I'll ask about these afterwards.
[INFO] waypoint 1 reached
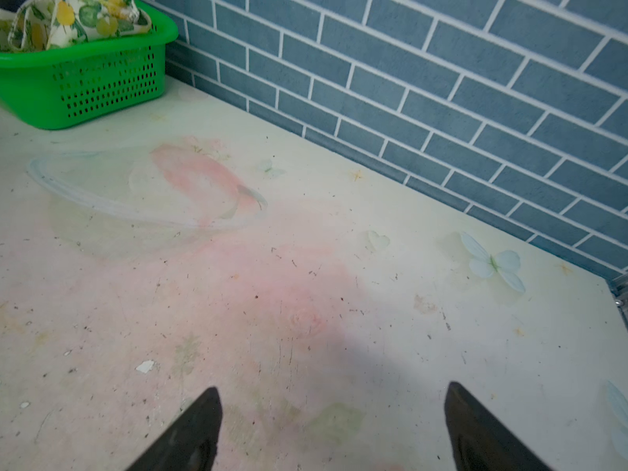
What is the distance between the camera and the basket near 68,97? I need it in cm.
35.8
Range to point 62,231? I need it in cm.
28.7
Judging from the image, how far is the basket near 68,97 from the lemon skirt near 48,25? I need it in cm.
7.3
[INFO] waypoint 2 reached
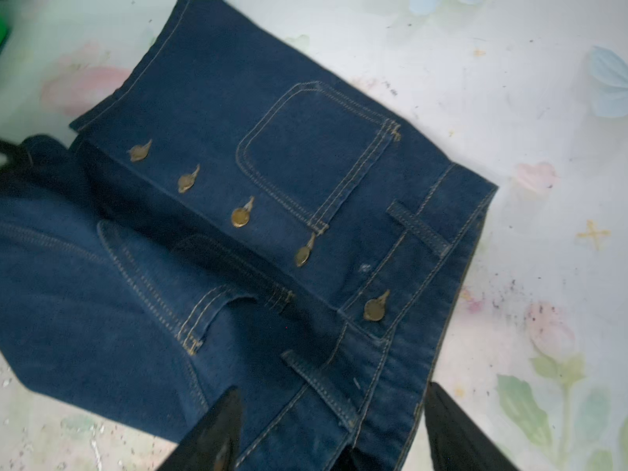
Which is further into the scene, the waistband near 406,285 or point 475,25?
point 475,25
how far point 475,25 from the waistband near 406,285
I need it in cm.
30.0
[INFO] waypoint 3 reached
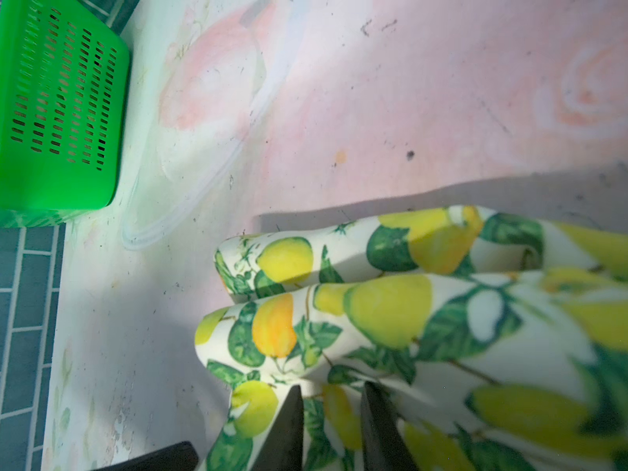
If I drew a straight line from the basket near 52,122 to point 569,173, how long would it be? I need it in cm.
38.9
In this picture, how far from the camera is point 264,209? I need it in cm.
15.1
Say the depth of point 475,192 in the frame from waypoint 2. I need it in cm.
23.2
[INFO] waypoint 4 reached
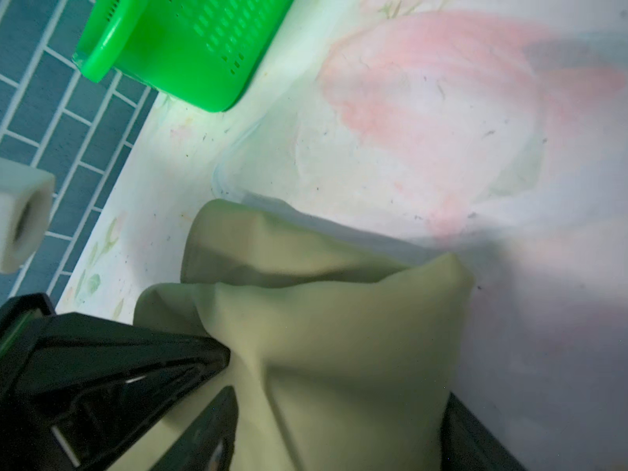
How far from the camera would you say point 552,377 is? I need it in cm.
7.6
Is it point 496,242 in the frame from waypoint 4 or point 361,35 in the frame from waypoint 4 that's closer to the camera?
point 496,242 in the frame from waypoint 4
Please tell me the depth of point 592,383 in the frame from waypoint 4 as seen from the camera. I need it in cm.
7.1
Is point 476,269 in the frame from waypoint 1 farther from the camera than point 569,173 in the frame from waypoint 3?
yes
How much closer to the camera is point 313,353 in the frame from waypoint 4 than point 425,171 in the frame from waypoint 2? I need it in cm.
13.7
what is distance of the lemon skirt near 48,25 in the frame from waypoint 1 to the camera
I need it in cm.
33.9
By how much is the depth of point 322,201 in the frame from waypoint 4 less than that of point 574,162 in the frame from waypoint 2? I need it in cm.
8.8
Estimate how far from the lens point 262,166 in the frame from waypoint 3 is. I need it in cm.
15.6
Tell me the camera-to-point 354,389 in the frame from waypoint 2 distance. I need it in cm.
20.4
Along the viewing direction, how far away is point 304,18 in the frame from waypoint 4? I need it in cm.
22.3
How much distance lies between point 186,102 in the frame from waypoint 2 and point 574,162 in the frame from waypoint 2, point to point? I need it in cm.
40.7
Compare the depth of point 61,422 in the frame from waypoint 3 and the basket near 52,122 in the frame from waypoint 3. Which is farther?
point 61,422 in the frame from waypoint 3
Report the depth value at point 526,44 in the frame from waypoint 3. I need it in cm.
8.1
